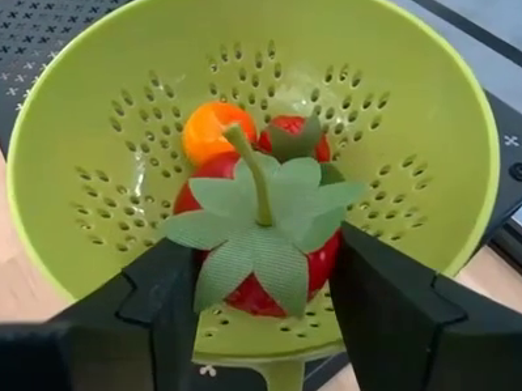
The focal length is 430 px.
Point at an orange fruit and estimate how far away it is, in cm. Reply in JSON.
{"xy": [213, 115], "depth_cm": 17.9}
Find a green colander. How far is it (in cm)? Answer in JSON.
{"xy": [272, 42], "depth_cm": 19.1}
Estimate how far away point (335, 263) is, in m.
0.096
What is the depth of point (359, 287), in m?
0.084
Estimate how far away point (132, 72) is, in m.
0.180
